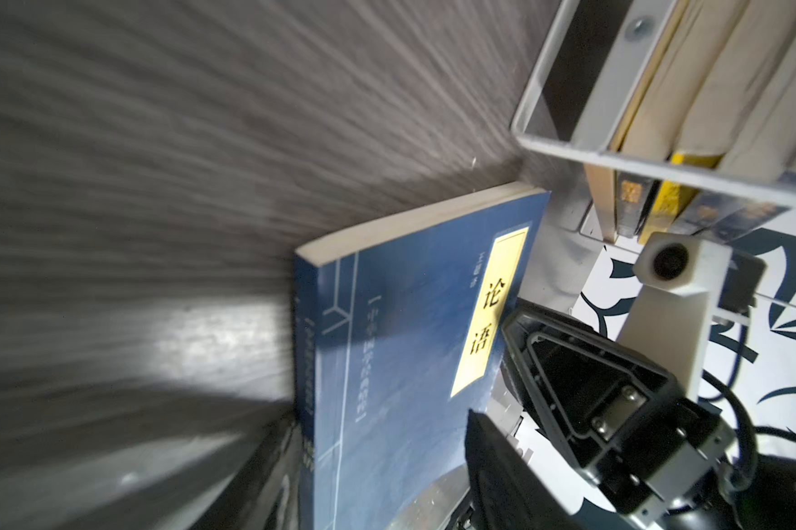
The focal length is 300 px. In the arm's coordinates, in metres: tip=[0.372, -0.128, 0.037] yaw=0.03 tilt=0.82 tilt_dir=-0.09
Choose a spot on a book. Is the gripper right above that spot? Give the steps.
Book: at (408, 284)
Going straight down, the gripper lands at: (362, 417)
Error right in the image ~ 0.021 m
Error up in the image ~ 0.040 m
Image right, in the arm's axes = (cos(yaw), sin(yaw)) = (cos(0.03), sin(0.03)) = (1.000, 0.030)
Image up, in the arm's axes = (-sin(yaw), cos(yaw)) = (-0.030, 1.000)
Move = error right * image right + error up * image up = 0.021 * (1.000, 0.030) + 0.040 * (-0.030, 1.000) = (0.020, 0.041) m
Goal = tip + move = (0.372, -0.128) + (0.020, 0.041) = (0.392, -0.087) m
Length of the move = sqrt(0.020**2 + 0.041**2) = 0.046 m
Lined up (within 0.02 m)? 0.046 >= 0.02, so no
